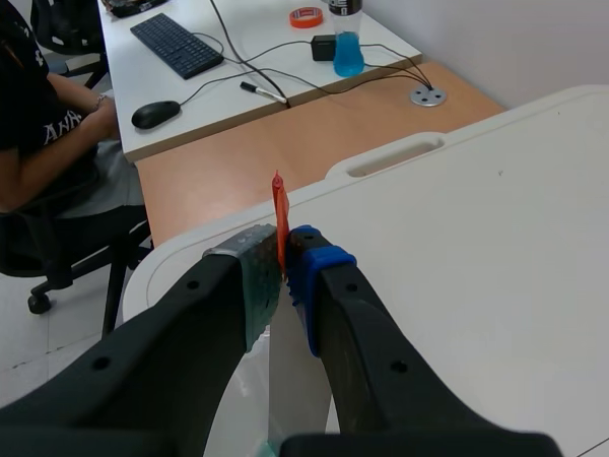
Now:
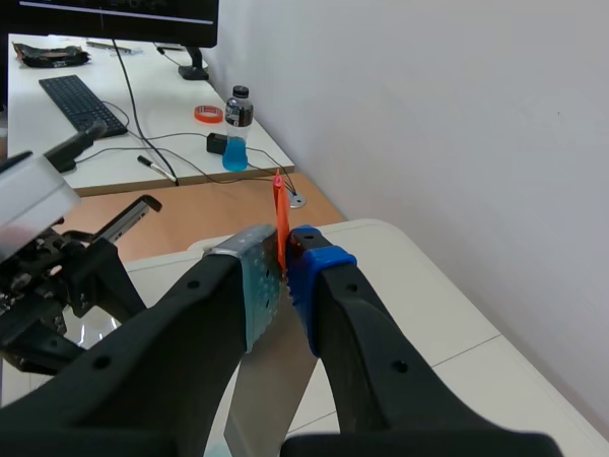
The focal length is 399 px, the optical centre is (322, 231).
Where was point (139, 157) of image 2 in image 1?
[242, 84]
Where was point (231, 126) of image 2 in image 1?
[339, 17]
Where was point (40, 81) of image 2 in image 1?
[131, 29]
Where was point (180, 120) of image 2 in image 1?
[276, 32]
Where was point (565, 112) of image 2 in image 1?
out of view
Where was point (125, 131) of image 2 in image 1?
[221, 59]
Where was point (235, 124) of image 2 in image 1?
[344, 12]
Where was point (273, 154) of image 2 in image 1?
[393, 46]
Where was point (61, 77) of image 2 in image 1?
[149, 19]
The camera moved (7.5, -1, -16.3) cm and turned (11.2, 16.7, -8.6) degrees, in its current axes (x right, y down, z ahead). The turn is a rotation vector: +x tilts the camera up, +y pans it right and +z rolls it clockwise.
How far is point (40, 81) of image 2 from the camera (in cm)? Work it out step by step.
In image 1: (131, 29)
Lens distortion: too large to triangulate
Depth by eye: about 120.1 cm
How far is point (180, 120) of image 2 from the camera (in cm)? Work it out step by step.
In image 1: (276, 32)
Lens distortion: small
Without the rotation = (276, 32) rotated by (-11.2, -16.7, 8.6) degrees = (185, 99)
Parallax in y = 99 - 120 = -21 px
Pixels from centre = 99 - 231 = -132 px
Depth = (focal length * move down - pixels from centre * move ahead) / parallax = (399 * (-1) - (-132) * (-16.3)) / (-21) = (-399 - 2151.6) / (-21) = -2550.6 / (-21) = 121.5 cm
